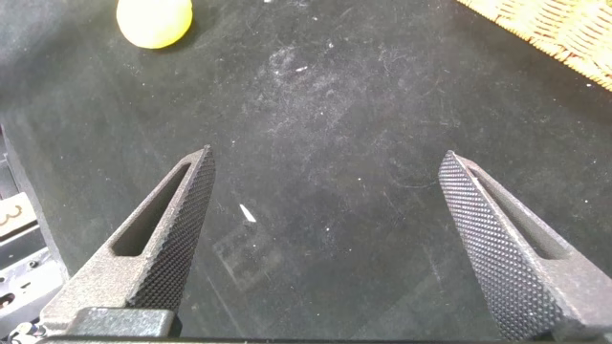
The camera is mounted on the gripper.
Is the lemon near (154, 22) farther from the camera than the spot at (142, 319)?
yes
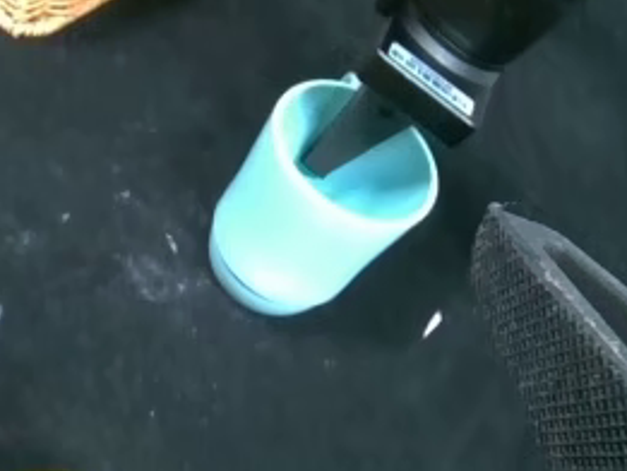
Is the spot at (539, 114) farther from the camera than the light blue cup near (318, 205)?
yes
